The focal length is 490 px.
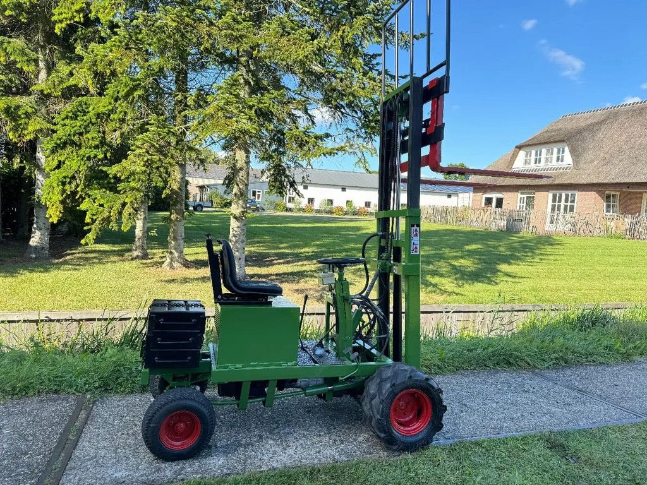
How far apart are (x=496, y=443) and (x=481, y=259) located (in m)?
13.9

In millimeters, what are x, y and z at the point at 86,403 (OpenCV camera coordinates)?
(-1984, 1345, 4078)

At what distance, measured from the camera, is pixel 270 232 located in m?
25.9

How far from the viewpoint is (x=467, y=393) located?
185 inches

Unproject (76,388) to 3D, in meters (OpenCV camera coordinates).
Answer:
(-2.17, 1.28, 4.29)

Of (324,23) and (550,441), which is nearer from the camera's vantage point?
(550,441)

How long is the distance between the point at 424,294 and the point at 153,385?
25.9 feet

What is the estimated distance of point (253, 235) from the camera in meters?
23.6

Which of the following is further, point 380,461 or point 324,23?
point 324,23

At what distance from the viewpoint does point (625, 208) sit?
2567 centimetres

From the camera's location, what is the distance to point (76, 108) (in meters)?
10.0

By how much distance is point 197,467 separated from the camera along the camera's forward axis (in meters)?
3.14

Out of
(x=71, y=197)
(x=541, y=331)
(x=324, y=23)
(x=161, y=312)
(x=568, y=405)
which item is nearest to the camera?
(x=161, y=312)

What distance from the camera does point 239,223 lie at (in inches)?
412

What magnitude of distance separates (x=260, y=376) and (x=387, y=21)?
10.5 ft

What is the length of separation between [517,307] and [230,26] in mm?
6393

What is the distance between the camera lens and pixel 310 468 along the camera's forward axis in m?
3.14

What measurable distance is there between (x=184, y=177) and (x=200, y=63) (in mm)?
3959

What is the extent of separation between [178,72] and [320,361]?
7552 mm

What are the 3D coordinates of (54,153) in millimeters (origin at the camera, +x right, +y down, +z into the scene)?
(-5707, -1893, 10328)

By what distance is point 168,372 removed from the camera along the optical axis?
3451mm

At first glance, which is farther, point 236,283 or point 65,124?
point 65,124

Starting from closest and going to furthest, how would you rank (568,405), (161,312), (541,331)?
(161,312) < (568,405) < (541,331)
